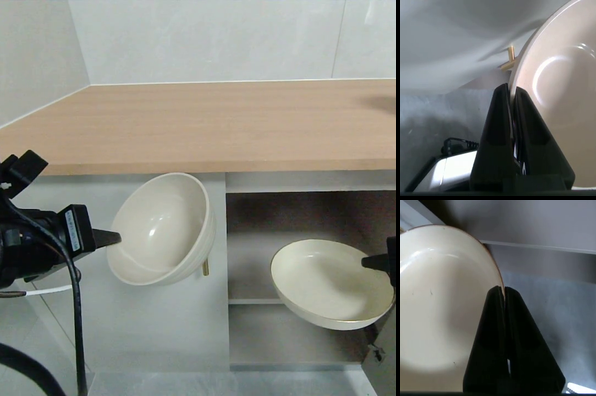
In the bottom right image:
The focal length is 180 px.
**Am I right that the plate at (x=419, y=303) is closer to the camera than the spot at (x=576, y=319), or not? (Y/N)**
Y

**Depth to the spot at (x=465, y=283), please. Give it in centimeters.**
approx. 17.2 cm

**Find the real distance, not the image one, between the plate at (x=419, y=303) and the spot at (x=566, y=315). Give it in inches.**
approx. 26.4 in

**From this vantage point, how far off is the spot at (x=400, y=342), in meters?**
approx. 0.173 m

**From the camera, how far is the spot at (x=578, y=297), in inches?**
approx. 28.0 in

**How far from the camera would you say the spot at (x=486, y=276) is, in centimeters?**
approx. 16.3 cm

